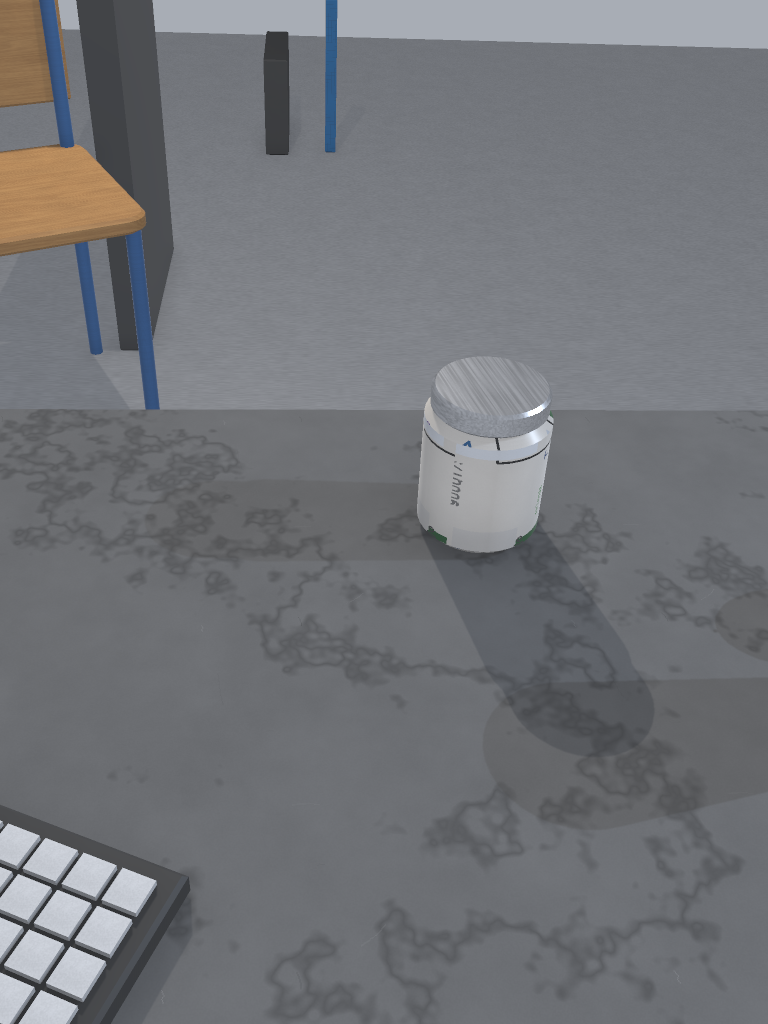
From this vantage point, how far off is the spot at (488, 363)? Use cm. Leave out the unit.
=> 62.4
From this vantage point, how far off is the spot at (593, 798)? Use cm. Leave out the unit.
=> 49.9
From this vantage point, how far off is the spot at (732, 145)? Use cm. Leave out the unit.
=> 367.2
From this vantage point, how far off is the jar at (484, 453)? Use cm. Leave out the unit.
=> 58.9
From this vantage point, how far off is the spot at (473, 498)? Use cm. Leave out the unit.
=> 60.9
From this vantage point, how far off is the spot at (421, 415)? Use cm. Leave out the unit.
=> 76.1
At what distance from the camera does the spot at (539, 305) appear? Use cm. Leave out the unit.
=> 262.9
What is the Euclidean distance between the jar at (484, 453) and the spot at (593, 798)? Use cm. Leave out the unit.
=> 19.6
